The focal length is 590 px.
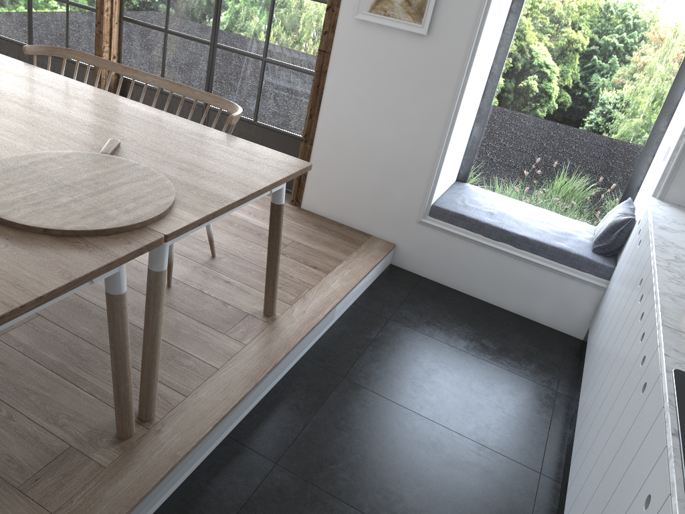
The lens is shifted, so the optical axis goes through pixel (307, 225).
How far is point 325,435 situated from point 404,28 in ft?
7.04

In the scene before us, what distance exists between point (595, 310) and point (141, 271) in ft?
7.95

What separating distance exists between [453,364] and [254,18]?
245 cm

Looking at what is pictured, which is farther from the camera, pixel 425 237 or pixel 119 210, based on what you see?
pixel 425 237

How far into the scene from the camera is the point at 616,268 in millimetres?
3078

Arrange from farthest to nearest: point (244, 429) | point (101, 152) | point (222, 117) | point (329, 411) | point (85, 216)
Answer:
1. point (222, 117)
2. point (329, 411)
3. point (244, 429)
4. point (101, 152)
5. point (85, 216)

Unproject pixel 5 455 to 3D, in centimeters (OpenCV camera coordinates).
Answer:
(-93, 71, 182)

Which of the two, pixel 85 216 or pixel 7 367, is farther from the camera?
pixel 7 367

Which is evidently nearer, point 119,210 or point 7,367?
point 119,210

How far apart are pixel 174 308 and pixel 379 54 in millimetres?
1813

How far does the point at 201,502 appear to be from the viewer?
1.95m

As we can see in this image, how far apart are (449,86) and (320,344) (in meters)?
1.56

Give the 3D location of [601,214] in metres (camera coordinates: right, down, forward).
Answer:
(1.80, -0.07, 3.63)

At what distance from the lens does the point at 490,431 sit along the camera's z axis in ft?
8.24

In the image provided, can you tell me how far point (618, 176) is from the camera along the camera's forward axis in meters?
3.52

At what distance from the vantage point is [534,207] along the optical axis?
3.73m

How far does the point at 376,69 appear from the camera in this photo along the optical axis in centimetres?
339

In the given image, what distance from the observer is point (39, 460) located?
5.98 feet

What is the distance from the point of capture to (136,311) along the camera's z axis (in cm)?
258

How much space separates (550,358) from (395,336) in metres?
0.84

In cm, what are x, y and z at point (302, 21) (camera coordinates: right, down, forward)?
(-4, -126, 366)

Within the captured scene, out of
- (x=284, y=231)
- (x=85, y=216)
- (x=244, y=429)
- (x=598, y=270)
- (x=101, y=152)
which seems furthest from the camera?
(x=284, y=231)

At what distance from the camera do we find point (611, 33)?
332 cm
